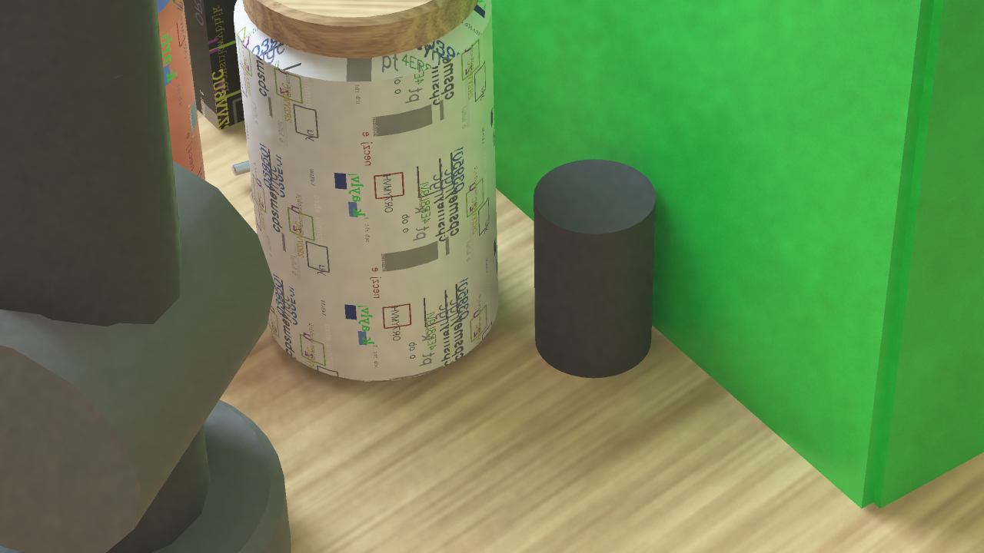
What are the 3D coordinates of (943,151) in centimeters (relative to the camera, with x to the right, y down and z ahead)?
(12.8, -3.5, 65.7)

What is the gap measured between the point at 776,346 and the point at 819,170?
0.080m

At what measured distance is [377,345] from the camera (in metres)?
0.776

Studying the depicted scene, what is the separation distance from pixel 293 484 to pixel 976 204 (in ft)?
0.782

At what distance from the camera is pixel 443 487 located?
0.755 meters

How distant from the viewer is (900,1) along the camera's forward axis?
2.058ft

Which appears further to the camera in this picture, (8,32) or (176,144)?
(176,144)

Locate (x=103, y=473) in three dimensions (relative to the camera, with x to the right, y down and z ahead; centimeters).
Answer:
(-10.5, 5.4, 62.8)

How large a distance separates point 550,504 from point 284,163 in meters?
0.139

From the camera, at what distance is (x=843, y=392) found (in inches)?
28.58

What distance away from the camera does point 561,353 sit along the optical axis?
0.791 meters

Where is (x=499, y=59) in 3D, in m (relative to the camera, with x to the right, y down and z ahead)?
(0.003, -0.078, 0.835)

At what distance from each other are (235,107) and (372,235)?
181 millimetres

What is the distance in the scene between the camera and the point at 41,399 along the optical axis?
61.8 cm

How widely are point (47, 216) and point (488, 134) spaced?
197 millimetres

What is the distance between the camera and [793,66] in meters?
0.681

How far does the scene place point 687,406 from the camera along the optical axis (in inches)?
30.78

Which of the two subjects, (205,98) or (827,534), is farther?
(205,98)

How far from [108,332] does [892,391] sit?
24.3 cm

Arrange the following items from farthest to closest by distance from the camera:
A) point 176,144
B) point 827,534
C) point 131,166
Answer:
point 176,144, point 827,534, point 131,166

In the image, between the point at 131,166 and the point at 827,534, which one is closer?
the point at 131,166

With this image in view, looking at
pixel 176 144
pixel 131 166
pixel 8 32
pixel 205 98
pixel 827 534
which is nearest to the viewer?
pixel 8 32

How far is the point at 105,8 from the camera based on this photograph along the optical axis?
0.568 meters
